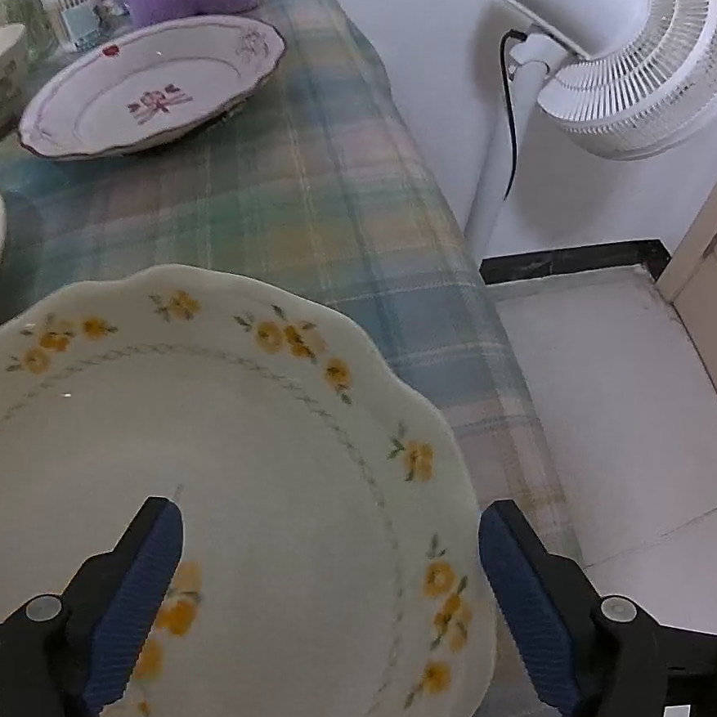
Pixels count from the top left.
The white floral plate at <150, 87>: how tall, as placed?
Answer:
32 millimeters.
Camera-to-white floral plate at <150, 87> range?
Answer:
297 millimeters.
